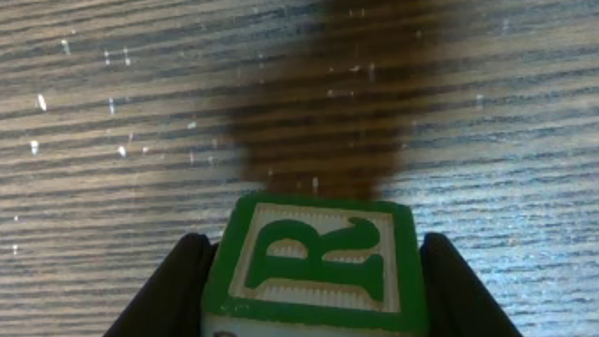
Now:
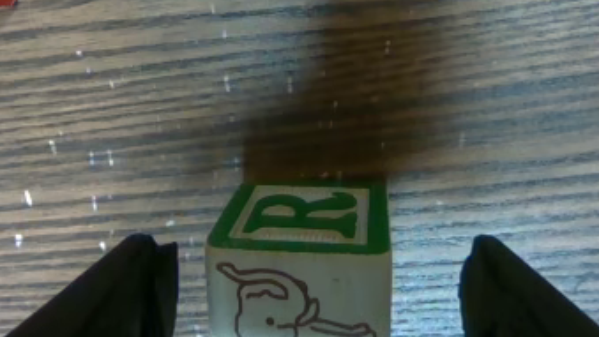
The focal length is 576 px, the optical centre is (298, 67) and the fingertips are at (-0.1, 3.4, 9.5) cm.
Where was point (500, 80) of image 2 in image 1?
out of view
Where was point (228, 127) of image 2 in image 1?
[252, 20]
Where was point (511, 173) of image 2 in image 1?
[557, 63]
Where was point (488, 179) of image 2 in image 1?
[532, 69]
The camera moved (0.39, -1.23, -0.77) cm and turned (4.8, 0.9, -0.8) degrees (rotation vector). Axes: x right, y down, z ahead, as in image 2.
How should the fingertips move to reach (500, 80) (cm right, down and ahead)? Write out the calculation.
In image 1: out of view, so can't triangulate
Depth ≈ 10.9 cm
Right of the camera = (x - centre x) × depth / focal length = (500 - 298) × 10.9 / 576 = 3.8 cm
Down from the camera = (y - centre y) × depth / focal length = (80 - 67) × 10.9 / 576 = 0.2 cm
From the fingertips = (right, down, depth) - fingertips = (3.8, 0.2, 10.9) - (-0.1, 3.4, 9.5) = (3.9, -3.2, 1.4) cm
Between the fingers? no
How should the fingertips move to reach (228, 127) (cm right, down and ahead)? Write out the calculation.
In image 1: (252, 20)
Lens distortion: small
With the camera's turn undone = (252, 20) rotated by (-4.8, -0.9, 0.8) degrees = (243, 68)
Parallax in y = 68 - 127 = -59 px
Pixels from centre = 68 - 67 = 1 px
Depth = (focal length × move down - pixels from centre × move ahead) / parallax = (576 × (-1.23) - 1 × (-0.77)) / (-59) = (-708.48 - (-0.77)) / (-59) = -707.71 / (-59) = 12.0 cm
Right of the camera = (x - centre x) × depth / focal length = (228 - 298) × 12.0 / 576 = -1.5 cm
Down from the camera = (y - centre y) × depth / focal length = (127 - 67) × 12.0 / 576 = 1.2 cm
From the fingertips = (right, down, depth) - fingertips = (-1.5, 1.2, 12.0) - (-0.1, 3.4, 9.5) = (-1.4, -2.2, 2.5) cm
Between the fingers? no
